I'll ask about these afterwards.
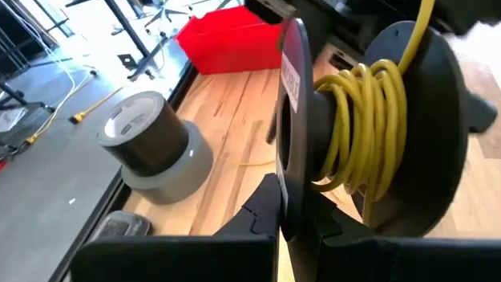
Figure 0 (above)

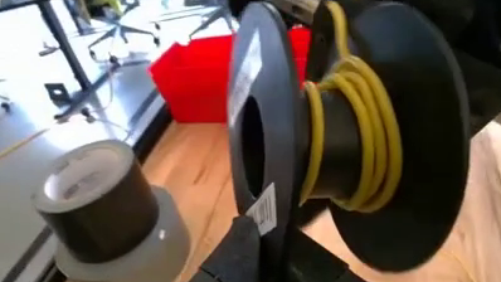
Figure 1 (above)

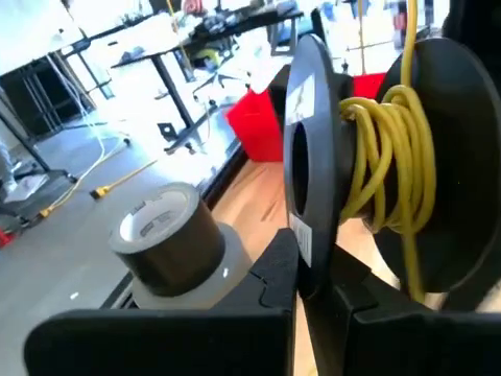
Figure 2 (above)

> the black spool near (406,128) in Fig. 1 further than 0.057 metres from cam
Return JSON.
{"estimate": true}
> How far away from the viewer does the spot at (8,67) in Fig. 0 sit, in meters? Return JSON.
{"estimate_m": 3.319}
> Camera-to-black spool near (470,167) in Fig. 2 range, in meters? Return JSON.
{"estimate_m": 0.086}
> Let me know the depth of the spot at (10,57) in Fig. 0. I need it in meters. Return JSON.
{"estimate_m": 3.309}
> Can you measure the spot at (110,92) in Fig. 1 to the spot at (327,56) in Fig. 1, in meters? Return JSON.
{"estimate_m": 3.093}
